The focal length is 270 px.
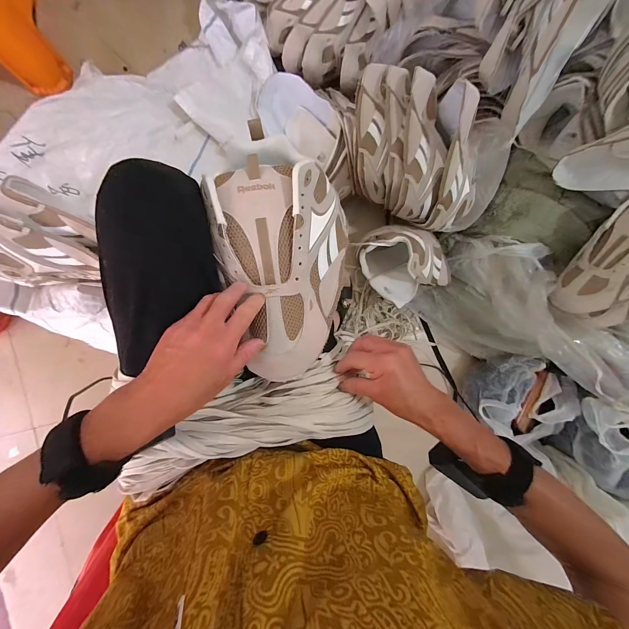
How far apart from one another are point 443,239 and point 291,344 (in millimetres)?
573

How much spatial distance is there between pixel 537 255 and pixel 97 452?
0.763m

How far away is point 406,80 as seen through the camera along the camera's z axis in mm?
513

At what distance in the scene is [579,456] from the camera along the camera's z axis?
2.074ft

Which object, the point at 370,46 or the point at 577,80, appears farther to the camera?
the point at 370,46

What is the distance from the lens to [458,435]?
272 mm

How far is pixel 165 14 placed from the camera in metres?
0.689

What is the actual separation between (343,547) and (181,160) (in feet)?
2.330

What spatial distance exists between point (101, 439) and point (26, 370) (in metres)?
0.620

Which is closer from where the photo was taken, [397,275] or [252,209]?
[252,209]

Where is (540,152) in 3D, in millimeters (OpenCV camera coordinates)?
(518, -372, 625)

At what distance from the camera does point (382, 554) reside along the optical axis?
20.9 cm

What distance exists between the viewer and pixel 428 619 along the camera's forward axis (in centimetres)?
17.0

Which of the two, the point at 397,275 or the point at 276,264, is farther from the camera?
the point at 397,275

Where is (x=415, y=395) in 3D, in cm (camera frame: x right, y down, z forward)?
(9.9, 8.0, 27.0)

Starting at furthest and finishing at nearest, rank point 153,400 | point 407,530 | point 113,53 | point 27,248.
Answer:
point 113,53 → point 27,248 → point 407,530 → point 153,400

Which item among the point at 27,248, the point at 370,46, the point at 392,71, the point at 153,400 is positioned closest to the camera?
the point at 153,400

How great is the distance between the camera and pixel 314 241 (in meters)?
0.299

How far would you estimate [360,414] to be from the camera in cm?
32.5

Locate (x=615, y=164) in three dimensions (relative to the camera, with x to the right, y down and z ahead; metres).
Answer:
(0.560, -0.279, 0.507)

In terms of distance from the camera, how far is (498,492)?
0.894ft

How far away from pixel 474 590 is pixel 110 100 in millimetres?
897

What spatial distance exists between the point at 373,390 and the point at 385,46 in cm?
72.9
